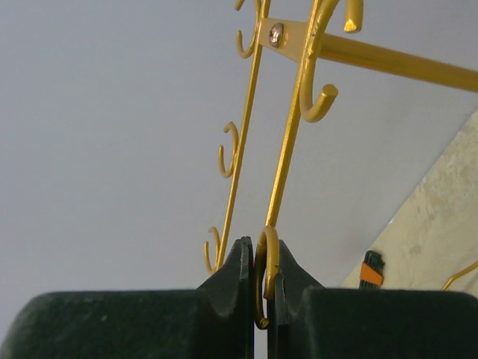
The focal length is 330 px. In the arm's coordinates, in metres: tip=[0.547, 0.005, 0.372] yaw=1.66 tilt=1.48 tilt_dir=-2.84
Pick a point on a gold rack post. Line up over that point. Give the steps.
Gold rack post: at (317, 46)
Going straight down, the gripper lands: right of the image
Error right in the image ~ 0.083 m, ignoring height (the point only appears left of the landing spot because of the viewpoint)
Error up in the image ~ 0.026 m
Image right, in the arm's axes = (cos(yaw), sin(yaw)) = (cos(1.66), sin(1.66)) = (-0.089, 0.996)
Image up, in the arm's axes = (-sin(yaw), cos(yaw)) = (-0.996, -0.089)
Move = error right * image right + error up * image up = 0.083 * (-0.089, 0.996) + 0.026 * (-0.996, -0.089) = (-0.033, 0.080) m
Goal = tip + move = (0.547, 0.005) + (-0.033, 0.080) = (0.514, 0.085) m
Length of the move = sqrt((-0.033)**2 + 0.080**2) = 0.087 m
Lined up before the move (within 0.02 m)? 0.087 >= 0.02, so no
